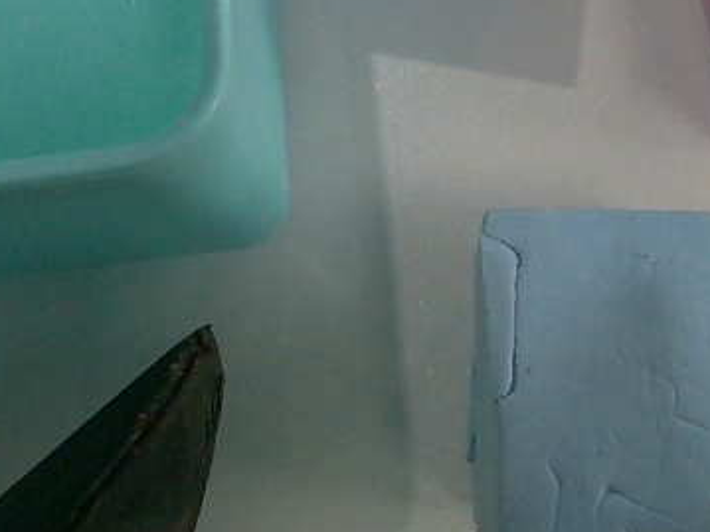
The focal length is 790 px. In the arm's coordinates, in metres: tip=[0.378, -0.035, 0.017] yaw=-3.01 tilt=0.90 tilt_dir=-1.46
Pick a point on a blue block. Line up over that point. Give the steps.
Blue block: pixel (641, 424)
Going straight down, the gripper lands at: (489, 357)
Gap right in the image ≈ 0.026 m
Gap up in the image ≈ -0.010 m
Image right, in the arm's axes = (cos(yaw), sin(yaw)) = (cos(-3.01), sin(-3.01)) = (-0.991, -0.131)
Image up, in the arm's axes = (-sin(yaw), cos(yaw)) = (0.131, -0.991)
Move = gap right * image right + gap up * image up = 0.026 * (-0.991, -0.131) + (-0.010) * (0.131, -0.991) = (-0.027, 0.007) m
Target = tip + move = (0.378, -0.035) + (-0.027, 0.007) = (0.351, -0.028) m
Length of the move = sqrt((-0.027)^2 + 0.007^2) = 0.028 m
Already lined up (within 0.02 m)? 0.028 >= 0.02, so no
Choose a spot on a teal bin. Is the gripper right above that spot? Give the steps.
Teal bin: pixel (48, 22)
Going straight down, the gripper lands at: (489, 357)
Gap right in the image ≈ -0.119 m
Gap up in the image ≈ 0.097 m
Image right, in the arm's axes = (cos(yaw), sin(yaw)) = (cos(-3.01), sin(-3.01)) = (-0.991, -0.131)
Image up, in the arm's axes = (-sin(yaw), cos(yaw)) = (0.131, -0.991)
Move = gap right * image right + gap up * image up = -0.119 * (-0.991, -0.131) + 0.097 * (0.131, -0.991) = (0.131, -0.081) m
Target = tip + move = (0.378, -0.035) + (0.131, -0.081) = (0.509, -0.116) m
Length of the move = sqrt(0.131^2 + (-0.081)^2) = 0.154 m
Lined up (within 0.02 m)? 0.154 >= 0.02, so no
